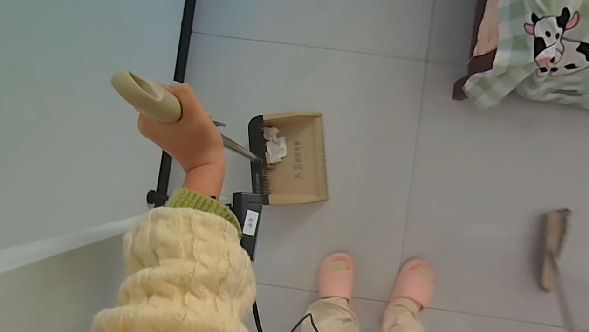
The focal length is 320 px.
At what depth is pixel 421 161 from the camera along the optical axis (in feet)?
3.921

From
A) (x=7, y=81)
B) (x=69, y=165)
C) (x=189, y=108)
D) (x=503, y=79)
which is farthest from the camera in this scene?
(x=503, y=79)

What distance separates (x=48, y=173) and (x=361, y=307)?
3.909ft

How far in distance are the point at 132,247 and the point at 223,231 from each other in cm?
7.5

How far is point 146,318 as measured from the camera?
0.212 meters

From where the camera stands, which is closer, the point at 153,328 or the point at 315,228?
the point at 153,328

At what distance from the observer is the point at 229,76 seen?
116.5 centimetres

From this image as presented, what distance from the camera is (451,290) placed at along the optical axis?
1.170 metres

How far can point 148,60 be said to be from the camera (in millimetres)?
947

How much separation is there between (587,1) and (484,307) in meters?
0.970

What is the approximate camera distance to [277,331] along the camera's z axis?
102.2 cm

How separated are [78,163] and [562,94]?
1.279 m

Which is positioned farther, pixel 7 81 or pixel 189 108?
pixel 7 81

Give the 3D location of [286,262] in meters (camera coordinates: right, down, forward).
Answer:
(-0.027, 0.336, 1.122)

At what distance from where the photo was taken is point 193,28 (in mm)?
1109

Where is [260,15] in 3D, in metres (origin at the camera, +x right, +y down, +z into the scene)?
(-0.126, -0.560, 1.199)

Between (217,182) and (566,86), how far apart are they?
106.5 centimetres

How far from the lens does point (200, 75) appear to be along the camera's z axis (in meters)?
1.140

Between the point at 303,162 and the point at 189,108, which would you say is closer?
the point at 189,108

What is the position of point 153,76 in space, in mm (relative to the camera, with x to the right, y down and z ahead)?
(-425, -269, 970)

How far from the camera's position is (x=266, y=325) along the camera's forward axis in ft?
3.291

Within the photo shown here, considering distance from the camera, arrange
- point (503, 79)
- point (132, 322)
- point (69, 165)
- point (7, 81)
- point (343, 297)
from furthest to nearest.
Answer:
point (343, 297), point (503, 79), point (69, 165), point (7, 81), point (132, 322)

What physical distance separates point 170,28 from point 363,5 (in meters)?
0.706
